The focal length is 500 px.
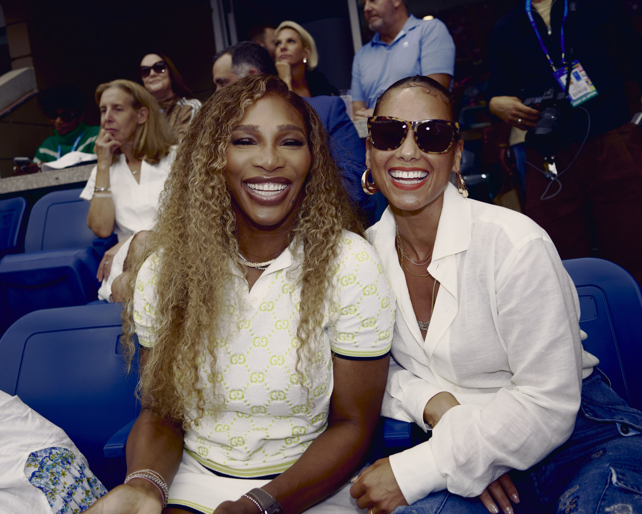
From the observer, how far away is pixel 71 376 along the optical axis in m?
1.59

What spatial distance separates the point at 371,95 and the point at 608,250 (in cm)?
163

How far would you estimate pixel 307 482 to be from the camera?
1.13 m

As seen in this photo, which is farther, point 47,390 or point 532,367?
point 47,390

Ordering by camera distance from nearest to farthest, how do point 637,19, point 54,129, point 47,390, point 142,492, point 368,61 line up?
1. point 142,492
2. point 47,390
3. point 368,61
4. point 637,19
5. point 54,129

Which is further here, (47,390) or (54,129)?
(54,129)

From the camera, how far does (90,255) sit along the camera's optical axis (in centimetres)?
252

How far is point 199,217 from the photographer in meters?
1.35

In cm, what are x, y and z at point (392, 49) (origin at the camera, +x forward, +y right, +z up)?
(300, 43, 124)

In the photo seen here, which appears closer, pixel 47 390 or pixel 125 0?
pixel 47 390

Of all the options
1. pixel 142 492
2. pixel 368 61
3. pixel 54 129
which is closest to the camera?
pixel 142 492

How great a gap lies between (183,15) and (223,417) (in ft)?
23.4

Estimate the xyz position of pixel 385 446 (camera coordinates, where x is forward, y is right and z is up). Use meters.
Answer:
(1.23, 0.16, -0.47)

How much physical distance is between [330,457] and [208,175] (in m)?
0.79

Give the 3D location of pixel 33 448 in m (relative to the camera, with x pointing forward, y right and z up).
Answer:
(1.18, -0.68, -0.45)

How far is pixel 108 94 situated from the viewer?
105 inches

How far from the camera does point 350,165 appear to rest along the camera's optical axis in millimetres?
2479

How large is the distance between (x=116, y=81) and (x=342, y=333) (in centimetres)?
223

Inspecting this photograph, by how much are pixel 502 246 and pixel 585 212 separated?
1395 millimetres

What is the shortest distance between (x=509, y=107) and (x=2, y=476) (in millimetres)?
2303

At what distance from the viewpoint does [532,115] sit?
88.7 inches

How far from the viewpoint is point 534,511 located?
1157mm

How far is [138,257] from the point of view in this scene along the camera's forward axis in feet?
4.84
